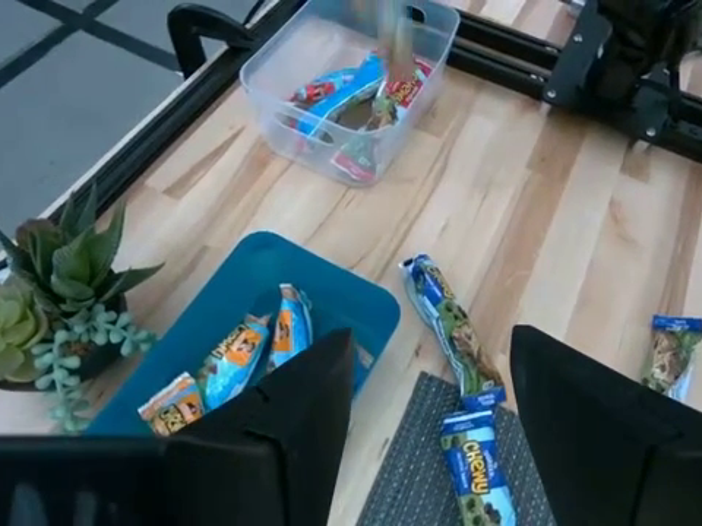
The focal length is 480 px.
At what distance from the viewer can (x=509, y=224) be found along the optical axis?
432 millimetres

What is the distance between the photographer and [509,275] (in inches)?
15.97

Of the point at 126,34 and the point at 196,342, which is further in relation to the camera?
the point at 126,34

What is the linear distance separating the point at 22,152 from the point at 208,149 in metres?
1.440

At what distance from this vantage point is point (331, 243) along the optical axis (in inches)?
16.65

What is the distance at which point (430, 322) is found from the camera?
1.225 ft

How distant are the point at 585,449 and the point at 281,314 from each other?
0.976 feet

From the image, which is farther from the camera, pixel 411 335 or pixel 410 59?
pixel 410 59

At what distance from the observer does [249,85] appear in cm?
43.4

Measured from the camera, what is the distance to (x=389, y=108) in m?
0.443

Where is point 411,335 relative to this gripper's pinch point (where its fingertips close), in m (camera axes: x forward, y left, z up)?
(0.272, -0.030, -0.038)

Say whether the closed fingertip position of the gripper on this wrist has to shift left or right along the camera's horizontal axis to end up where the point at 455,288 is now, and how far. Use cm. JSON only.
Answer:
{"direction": "right", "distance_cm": 7.0}

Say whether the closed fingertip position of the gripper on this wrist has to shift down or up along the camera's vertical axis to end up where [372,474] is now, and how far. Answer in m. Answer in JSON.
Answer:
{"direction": "down", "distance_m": 0.128}

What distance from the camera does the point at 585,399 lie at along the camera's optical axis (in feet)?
0.229

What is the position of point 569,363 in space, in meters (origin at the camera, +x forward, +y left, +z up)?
(0.081, -0.039, -0.018)

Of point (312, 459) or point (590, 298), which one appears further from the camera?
point (590, 298)

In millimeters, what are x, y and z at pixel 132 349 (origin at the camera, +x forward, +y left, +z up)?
(326, 144, -58)

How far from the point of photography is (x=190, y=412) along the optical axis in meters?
0.305

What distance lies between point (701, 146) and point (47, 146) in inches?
69.26

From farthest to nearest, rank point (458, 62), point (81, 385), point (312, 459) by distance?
point (458, 62)
point (81, 385)
point (312, 459)

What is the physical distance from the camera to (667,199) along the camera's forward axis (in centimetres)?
44.5

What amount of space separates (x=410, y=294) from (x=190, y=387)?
0.179 m

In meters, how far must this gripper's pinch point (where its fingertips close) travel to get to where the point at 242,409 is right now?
0.053

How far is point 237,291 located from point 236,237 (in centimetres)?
7.9

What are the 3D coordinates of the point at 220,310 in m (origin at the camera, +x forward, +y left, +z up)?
(0.350, 0.093, -0.034)

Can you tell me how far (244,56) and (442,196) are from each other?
0.881 feet

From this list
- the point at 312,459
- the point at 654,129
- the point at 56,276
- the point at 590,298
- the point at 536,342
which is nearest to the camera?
the point at 312,459
